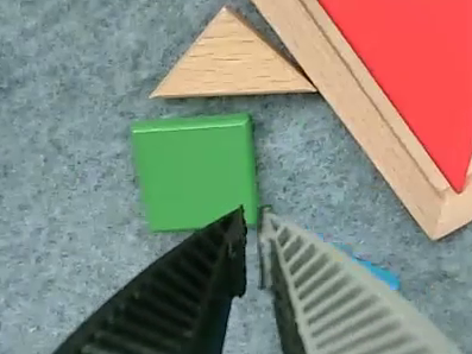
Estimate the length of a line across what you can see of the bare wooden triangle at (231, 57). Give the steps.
Actual size ≈ 2.3 cm
Edge pixels: (229, 9), (233, 95)
Size in pixels = sqrt((233 - 229)^2 + (95 - 9)^2) = 86 px
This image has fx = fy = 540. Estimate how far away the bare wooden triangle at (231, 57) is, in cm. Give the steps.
Depth = focal length * actual size / size in pixels = 540 * 2.3 / 86 = 14.4 cm
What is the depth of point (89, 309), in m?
0.194
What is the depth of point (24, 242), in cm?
18.4
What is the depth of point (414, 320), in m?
0.089
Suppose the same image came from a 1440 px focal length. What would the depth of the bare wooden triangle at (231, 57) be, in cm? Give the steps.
Depth = focal length * actual size / size in pixels = 1440 * 2.3 / 86 = 38.5 cm
